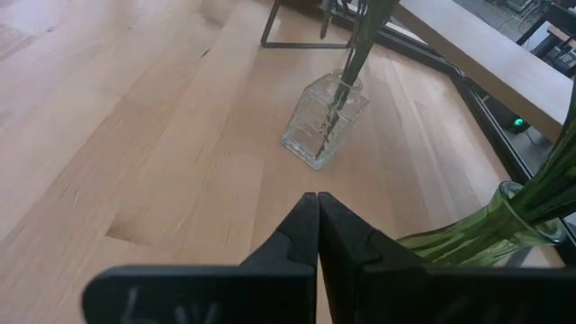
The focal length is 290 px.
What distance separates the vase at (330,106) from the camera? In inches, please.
10.1 inches or so.
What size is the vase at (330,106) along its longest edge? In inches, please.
That's around 3.3 inches.
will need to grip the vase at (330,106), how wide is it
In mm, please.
52 millimetres wide.
